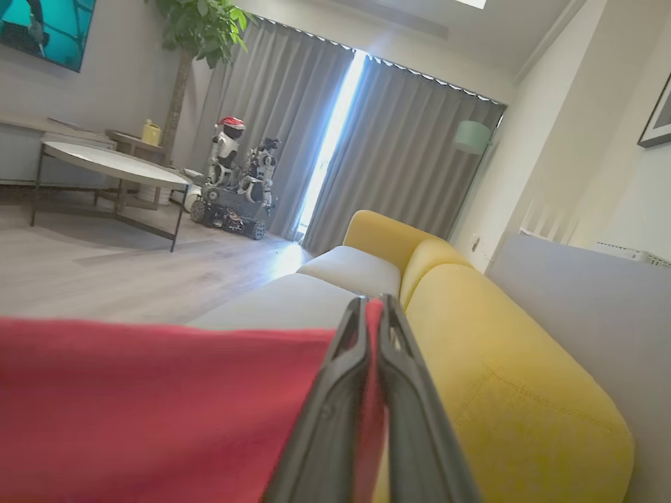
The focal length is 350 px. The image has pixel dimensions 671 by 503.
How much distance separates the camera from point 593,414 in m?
0.417

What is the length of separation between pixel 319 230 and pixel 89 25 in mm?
2343

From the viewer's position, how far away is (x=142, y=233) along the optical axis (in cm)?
248.9

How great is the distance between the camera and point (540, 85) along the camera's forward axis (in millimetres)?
2151

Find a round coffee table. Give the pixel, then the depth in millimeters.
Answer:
(112,164), 2033 millimeters

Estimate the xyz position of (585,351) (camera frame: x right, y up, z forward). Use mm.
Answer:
(537, -213, 672)

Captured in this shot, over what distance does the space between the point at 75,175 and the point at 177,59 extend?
5.150 ft

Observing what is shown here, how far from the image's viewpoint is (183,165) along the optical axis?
3.819m

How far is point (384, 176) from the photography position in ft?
11.805

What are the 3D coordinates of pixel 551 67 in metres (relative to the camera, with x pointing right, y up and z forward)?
(1.316, 1.132, 2.043)

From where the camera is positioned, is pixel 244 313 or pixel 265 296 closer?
pixel 244 313

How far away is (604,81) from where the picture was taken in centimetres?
145.8

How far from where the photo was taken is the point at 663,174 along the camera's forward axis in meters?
1.018

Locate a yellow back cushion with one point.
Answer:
(502, 364)

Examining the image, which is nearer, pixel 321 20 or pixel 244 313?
pixel 244 313

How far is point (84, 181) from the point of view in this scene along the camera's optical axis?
2.535 m

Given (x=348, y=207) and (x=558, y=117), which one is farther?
(x=348, y=207)

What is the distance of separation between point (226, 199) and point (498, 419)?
10.746 feet

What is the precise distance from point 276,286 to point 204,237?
5.808 feet
